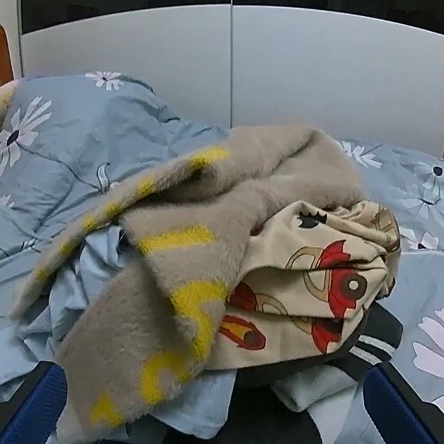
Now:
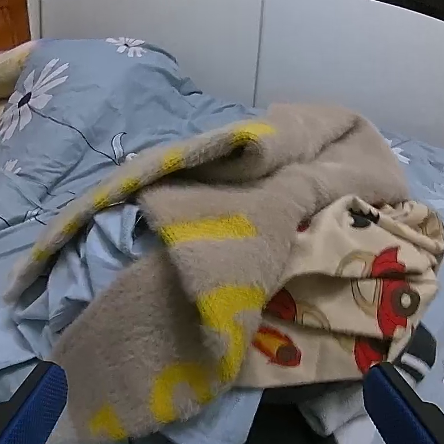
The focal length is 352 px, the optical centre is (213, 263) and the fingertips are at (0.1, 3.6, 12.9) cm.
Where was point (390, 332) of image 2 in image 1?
[341, 313]
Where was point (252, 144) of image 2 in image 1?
[207, 167]
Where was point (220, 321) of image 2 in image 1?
[189, 310]
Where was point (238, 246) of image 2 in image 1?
[200, 251]
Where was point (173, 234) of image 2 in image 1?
[148, 246]
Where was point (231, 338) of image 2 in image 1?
[200, 324]
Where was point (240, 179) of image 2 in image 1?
[201, 197]
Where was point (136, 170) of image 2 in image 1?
[117, 196]
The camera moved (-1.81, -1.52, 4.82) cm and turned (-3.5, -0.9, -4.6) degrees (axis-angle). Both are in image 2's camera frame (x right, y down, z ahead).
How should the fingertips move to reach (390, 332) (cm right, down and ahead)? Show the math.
In image 1: (341, 313)
Lens distortion: too large to triangulate
Depth ≈ 21.3 cm
Right of the camera ≈ 12.0 cm
Down from the camera ≈ 4.7 cm
Offset = (right, down, depth) − fingertips = (12.0, 4.7, 21.3) − (0.1, 3.6, 12.9) = (11.9, 1.1, 8.4) cm
Would closing now pinch that exact spot? no
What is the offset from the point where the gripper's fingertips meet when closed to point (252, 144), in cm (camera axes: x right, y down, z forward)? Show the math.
In image 1: (207, 167)
Lens distortion: small
With the camera's turn undone = (207, 167) rotated by (3.5, 0.9, 4.6) degrees = (221, 144)
Disparity in x = 221 − 252 = -31 px
Pixels from centre = 221 − 213 = 8 px
Depth = (focal length × move right − pixels from centre × move ahead) ÷ disparity = (352 × (-1.81) − 8 × 4.82) ÷ (-31) = (-637.12 − 38.56) ÷ (-31) = -675.68 ÷ (-31) = 21.8 cm
Right of the camera ≈ 2.6 cm
Down from the camera ≈ -7.7 cm
Offset = (right, down, depth) − fingertips = (2.6, -7.7, 21.8) − (0.1, 3.6, 12.9) = (2.5, -11.3, 8.9) cm
Would closing now pinch that exact spot? no
